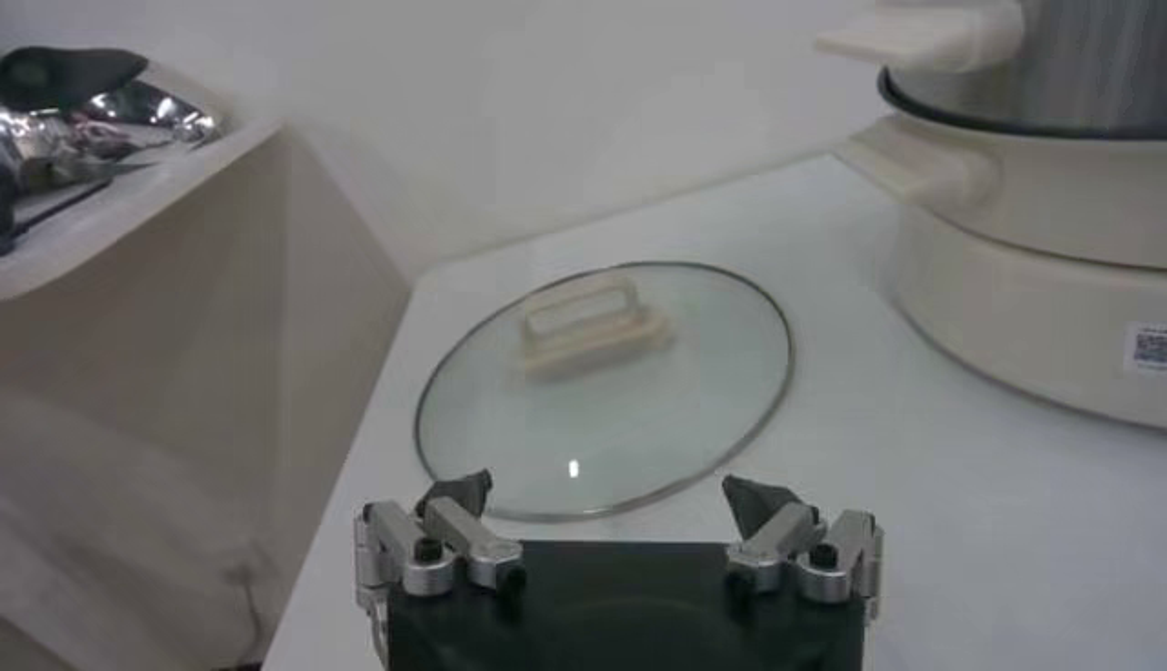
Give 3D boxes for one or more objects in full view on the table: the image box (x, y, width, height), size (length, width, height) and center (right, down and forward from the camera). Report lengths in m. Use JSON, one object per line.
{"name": "glass pot lid", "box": [416, 263, 377, 258], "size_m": [0.276, 0.241, 0.060], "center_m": [0.002, 0.006, 0.430]}

